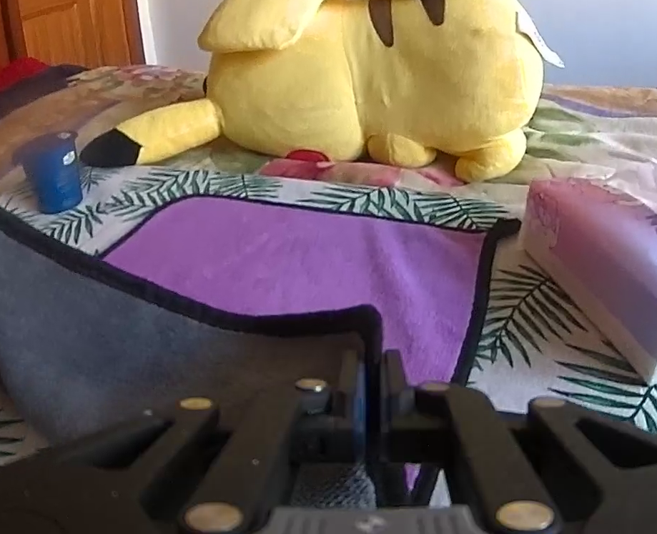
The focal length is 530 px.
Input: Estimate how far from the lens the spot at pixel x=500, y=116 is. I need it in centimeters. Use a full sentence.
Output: From the viewpoint of this photo, the spot at pixel x=500, y=116 is 47.1 centimeters away.
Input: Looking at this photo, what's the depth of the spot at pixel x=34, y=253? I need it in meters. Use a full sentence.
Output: The camera is separated from the spot at pixel x=34, y=253 by 0.189 meters.
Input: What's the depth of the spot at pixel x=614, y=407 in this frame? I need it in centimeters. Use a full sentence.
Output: In this image, the depth of the spot at pixel x=614, y=407 is roughly 23.1 centimeters.
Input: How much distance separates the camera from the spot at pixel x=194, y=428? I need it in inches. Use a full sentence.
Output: From the viewpoint of this photo, the spot at pixel x=194, y=428 is 3.2 inches away.
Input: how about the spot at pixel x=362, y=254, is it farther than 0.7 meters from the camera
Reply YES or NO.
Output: NO
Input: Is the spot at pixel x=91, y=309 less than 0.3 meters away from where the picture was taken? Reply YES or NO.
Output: YES
